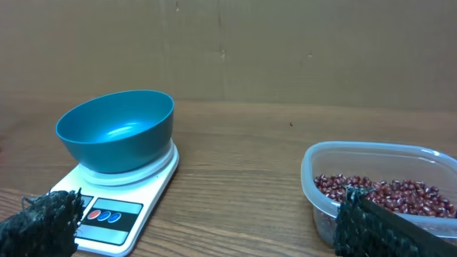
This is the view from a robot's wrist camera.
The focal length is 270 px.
How much is the width of the bowl at x=113, y=130?
(A) 2 inches
(B) 5 inches
-> (B) 5 inches
I need to know which is nearer the camera, the bowl at x=113, y=130 or the white scale.
(A) the white scale
(B) the bowl
-> (A) the white scale
